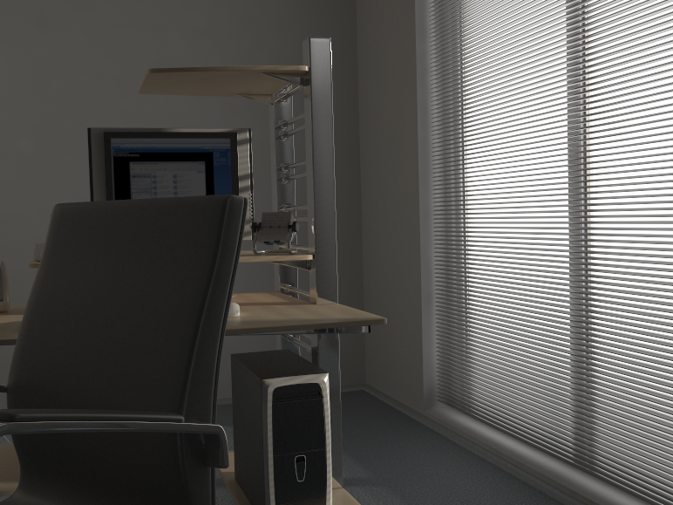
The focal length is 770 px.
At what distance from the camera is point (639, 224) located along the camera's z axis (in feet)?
8.27

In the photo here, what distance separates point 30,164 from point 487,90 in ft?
7.45

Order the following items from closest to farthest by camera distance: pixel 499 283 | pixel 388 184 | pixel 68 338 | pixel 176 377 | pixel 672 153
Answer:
pixel 176 377, pixel 68 338, pixel 672 153, pixel 499 283, pixel 388 184

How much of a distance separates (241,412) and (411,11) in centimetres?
219

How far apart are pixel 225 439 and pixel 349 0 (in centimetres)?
366

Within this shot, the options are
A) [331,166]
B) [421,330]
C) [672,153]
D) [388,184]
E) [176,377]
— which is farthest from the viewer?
[388,184]

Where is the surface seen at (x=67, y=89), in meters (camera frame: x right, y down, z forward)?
(-1.36, -0.82, 3.94)

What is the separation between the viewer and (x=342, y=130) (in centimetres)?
441

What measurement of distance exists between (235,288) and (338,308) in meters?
2.01

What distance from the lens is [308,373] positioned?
221 cm

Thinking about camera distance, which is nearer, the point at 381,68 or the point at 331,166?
the point at 331,166

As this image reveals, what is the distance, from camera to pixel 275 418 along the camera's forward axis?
7.06 ft

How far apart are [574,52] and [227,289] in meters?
1.84

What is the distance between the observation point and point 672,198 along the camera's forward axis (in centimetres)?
238

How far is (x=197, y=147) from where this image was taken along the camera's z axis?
254cm

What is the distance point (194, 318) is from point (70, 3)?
3245 millimetres

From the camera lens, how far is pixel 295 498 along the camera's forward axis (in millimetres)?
2179

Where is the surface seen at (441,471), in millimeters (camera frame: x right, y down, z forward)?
(412, 857, 3016)

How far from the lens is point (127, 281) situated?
133 centimetres

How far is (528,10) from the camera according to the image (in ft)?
9.56

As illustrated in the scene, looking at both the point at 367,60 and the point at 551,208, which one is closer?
the point at 551,208

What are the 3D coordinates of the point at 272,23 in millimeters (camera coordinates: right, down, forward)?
(-352, -1261, 4265)

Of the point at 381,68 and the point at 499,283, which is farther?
the point at 381,68
